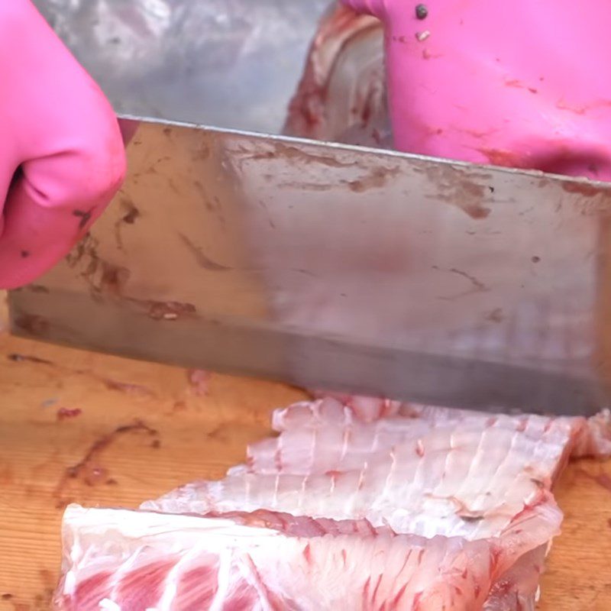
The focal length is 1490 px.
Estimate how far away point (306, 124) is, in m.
0.724
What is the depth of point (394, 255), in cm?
56.7
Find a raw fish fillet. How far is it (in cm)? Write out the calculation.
Position in the image: (393, 472)
Edge pixels: (143, 505), (564, 460)
Span in the image = √((564 − 143)² + (505 − 460)²) = 423 px
True span ≈ 16.0 cm
Distance from the camera = focal length × true span / span in the image = 1490 × 16.0 / 423 = 56.4 cm
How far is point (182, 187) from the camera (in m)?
0.567
